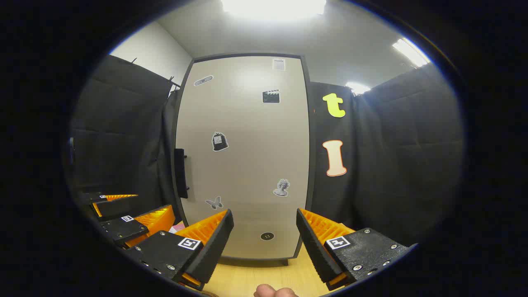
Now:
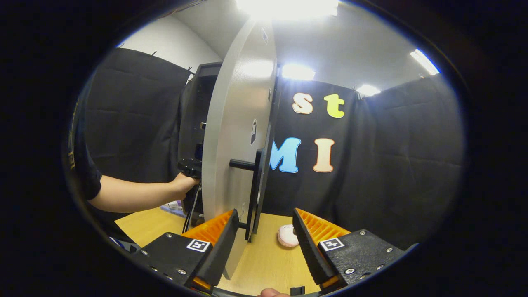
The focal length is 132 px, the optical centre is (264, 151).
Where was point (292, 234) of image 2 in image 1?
hidden
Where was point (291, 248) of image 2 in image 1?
hidden
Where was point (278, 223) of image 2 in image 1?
hidden
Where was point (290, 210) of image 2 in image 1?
hidden
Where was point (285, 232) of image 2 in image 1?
hidden
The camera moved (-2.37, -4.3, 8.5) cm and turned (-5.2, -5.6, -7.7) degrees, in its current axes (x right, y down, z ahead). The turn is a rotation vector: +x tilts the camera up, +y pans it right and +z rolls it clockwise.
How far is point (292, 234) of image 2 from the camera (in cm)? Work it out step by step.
In image 1: hidden, so can't triangulate
Depth ~ 52.0 cm
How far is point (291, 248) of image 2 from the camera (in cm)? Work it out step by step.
In image 1: hidden, so can't triangulate
Depth ~ 48.4 cm
